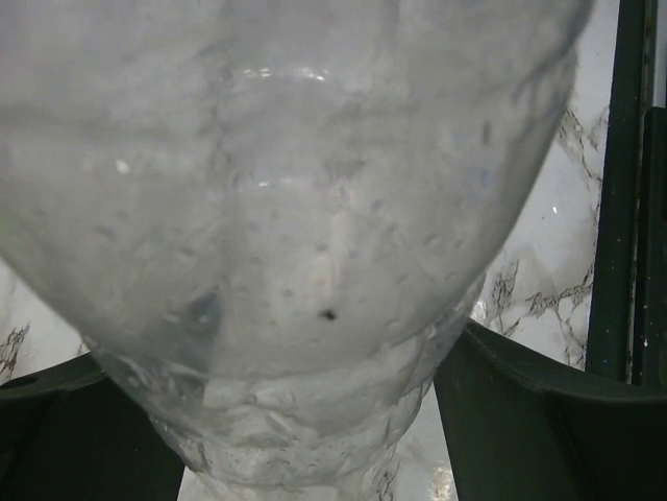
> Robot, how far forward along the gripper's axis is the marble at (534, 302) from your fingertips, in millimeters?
78 mm
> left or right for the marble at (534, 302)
right
